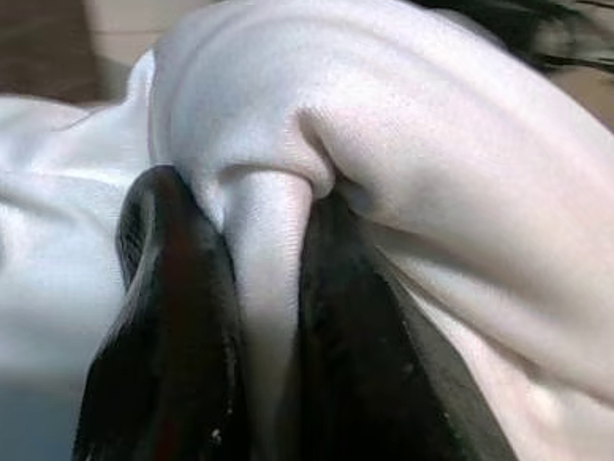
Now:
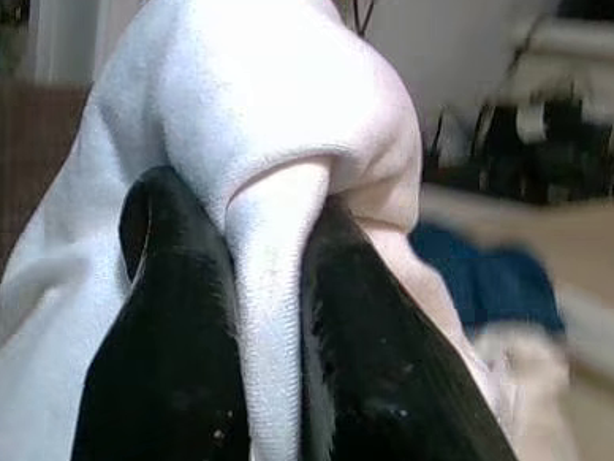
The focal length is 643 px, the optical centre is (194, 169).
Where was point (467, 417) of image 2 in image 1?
on the gripper
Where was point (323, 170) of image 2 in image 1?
moved
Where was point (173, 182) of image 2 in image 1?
on the gripper
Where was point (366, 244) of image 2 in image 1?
on the gripper
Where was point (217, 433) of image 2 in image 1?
on the gripper
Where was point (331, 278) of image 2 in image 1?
on the gripper
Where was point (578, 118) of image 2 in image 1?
out of view
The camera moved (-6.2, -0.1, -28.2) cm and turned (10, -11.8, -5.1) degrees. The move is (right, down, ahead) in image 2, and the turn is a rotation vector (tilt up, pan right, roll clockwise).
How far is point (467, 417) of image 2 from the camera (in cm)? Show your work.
Same point in image 1: it moves with the camera, so can't triangulate
Depth by eye ≈ 5.8 cm
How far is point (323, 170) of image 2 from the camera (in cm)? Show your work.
Same point in image 1: it moved, so can't triangulate
Depth by eye ≈ 8.2 cm
